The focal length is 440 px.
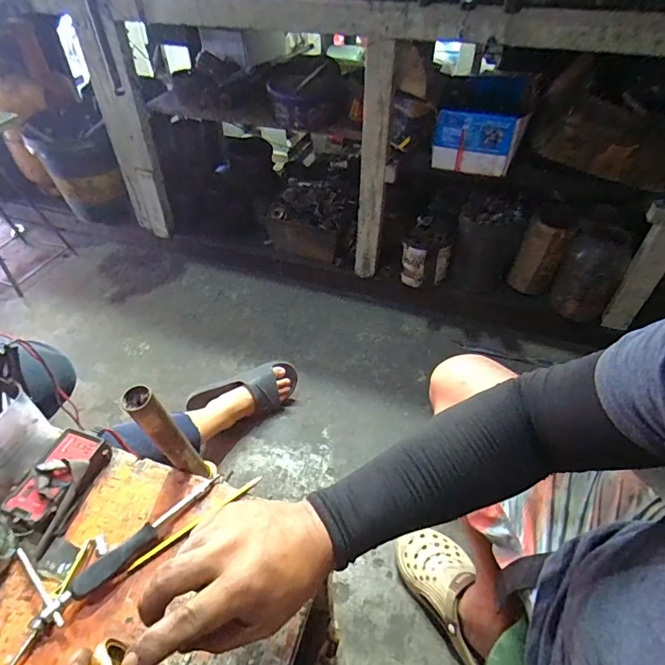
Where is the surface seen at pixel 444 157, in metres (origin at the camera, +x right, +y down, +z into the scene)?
(0.287, -0.449, 1.121)

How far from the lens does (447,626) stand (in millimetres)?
759

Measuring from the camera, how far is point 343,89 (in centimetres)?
127.4

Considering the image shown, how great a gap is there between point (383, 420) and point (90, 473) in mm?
764

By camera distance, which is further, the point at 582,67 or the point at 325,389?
the point at 325,389

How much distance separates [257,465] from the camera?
1033mm

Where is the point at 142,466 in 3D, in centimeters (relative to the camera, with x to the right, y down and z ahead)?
(-22.7, 16.1, 52.2)

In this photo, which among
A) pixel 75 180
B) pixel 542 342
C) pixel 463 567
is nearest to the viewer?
pixel 463 567

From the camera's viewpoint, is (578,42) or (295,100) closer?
(578,42)

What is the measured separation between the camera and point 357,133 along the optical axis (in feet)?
4.293

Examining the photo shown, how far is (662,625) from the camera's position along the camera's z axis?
0.293 metres

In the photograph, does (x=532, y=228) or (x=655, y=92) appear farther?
(x=532, y=228)

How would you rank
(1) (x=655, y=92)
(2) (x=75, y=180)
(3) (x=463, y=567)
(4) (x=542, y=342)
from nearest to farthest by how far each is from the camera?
(3) (x=463, y=567), (1) (x=655, y=92), (4) (x=542, y=342), (2) (x=75, y=180)

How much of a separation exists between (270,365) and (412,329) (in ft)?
1.552

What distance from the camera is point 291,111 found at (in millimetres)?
1256

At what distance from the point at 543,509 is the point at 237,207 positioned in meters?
1.461

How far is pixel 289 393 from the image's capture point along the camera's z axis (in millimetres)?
1127

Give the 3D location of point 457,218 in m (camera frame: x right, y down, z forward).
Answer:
(0.346, -0.316, 1.207)

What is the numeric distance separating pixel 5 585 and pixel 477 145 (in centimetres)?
115.8

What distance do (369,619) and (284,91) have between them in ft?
4.275

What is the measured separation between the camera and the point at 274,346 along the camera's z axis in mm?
1332

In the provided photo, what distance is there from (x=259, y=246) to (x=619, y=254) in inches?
43.19

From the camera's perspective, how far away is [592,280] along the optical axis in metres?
1.191
